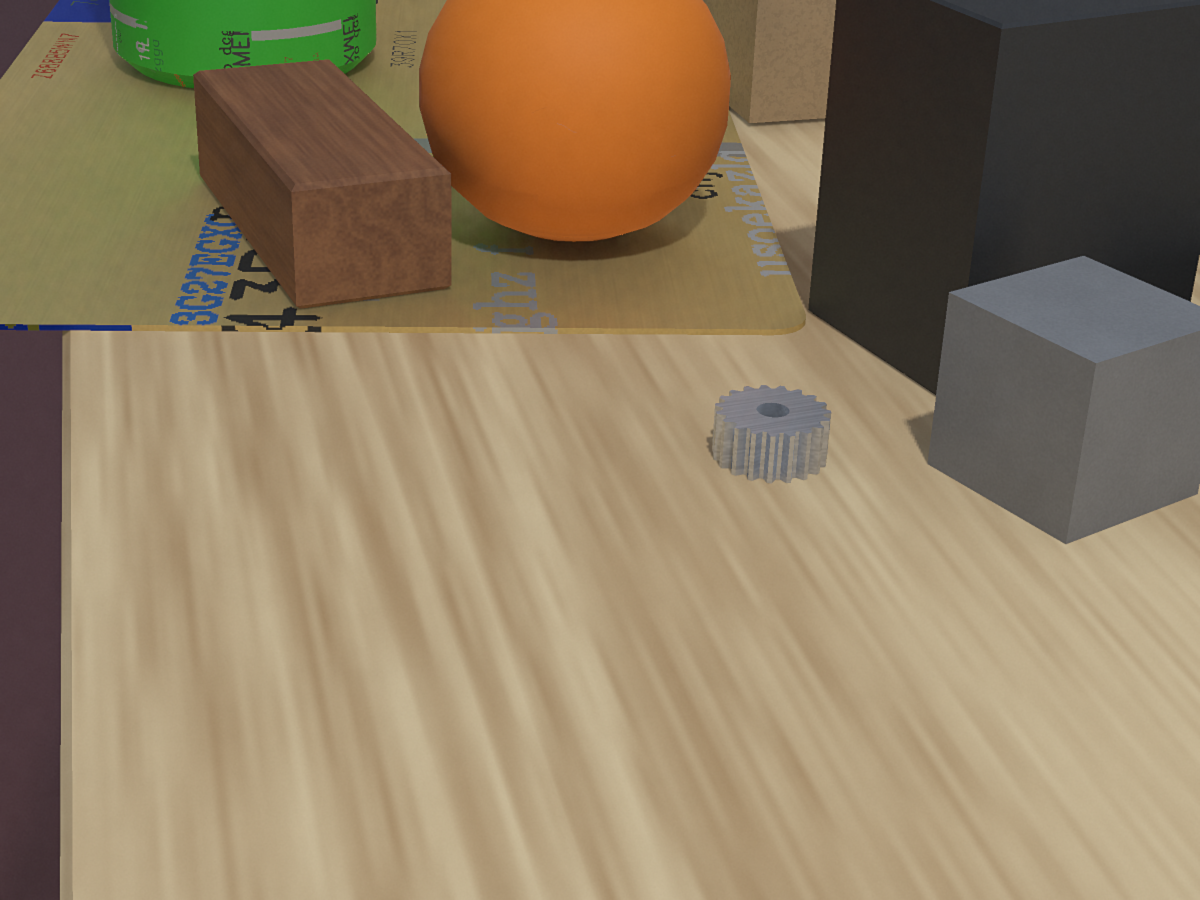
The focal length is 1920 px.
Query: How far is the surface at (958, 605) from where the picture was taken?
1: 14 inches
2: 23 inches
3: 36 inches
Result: 1
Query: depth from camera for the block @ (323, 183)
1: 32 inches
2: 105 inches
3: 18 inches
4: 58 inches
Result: 3
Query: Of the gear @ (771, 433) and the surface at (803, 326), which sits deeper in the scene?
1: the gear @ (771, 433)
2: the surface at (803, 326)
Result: 2
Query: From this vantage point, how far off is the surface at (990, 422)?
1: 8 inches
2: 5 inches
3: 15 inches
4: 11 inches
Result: 3
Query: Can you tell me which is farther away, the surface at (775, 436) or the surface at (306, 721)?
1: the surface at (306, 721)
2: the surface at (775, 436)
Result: 2
